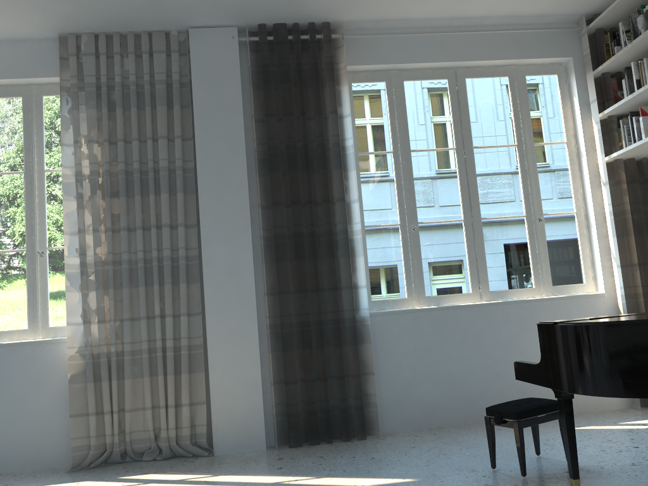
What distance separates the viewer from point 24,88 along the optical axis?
4.40 m

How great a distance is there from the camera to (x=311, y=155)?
4.44 metres

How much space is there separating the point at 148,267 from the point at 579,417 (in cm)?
344

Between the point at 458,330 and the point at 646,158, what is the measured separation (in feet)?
6.86

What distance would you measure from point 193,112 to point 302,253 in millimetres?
1416

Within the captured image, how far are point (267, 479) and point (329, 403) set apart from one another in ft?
3.03

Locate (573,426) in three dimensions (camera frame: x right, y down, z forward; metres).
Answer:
(1.13, 0.80, 2.55)

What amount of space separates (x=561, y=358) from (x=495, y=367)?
2031 millimetres

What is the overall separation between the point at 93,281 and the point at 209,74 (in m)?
1.79

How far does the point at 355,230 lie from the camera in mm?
4385

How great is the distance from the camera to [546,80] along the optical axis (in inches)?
190

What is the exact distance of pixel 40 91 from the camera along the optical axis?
441 cm

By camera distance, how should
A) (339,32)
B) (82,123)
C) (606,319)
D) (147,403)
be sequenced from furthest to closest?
(339,32)
(82,123)
(147,403)
(606,319)

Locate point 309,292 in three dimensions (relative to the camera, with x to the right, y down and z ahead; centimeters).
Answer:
(-11, 32, 428)

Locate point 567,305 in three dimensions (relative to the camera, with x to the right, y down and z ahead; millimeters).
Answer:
(1954, 447, 4495)

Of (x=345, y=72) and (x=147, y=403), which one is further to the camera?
(x=345, y=72)

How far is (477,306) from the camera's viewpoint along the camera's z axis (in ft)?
14.5

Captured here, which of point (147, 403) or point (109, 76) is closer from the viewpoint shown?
point (147, 403)

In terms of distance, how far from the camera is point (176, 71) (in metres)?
4.34

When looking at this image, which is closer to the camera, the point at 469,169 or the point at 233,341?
the point at 233,341

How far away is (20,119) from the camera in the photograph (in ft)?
14.3

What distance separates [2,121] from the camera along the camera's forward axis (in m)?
4.36

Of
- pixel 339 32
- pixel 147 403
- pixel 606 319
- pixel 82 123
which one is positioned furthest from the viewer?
pixel 339 32
